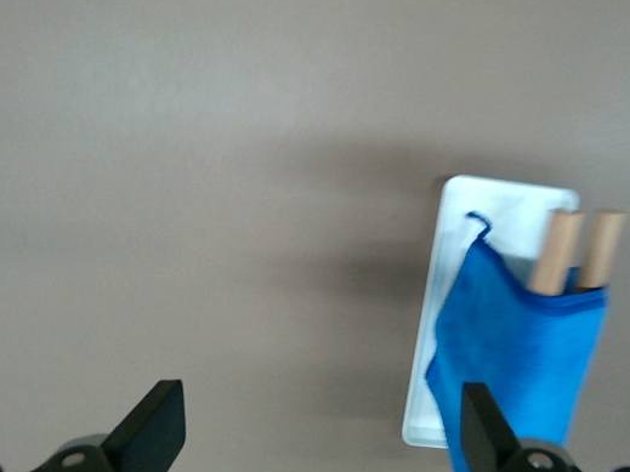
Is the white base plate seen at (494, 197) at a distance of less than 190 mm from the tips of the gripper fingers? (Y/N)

N

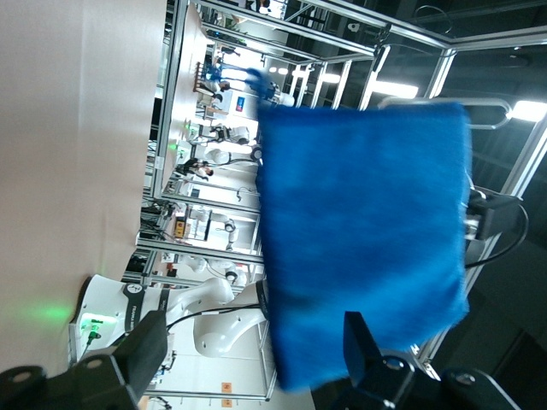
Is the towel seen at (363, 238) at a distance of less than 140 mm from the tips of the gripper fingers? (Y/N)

Y

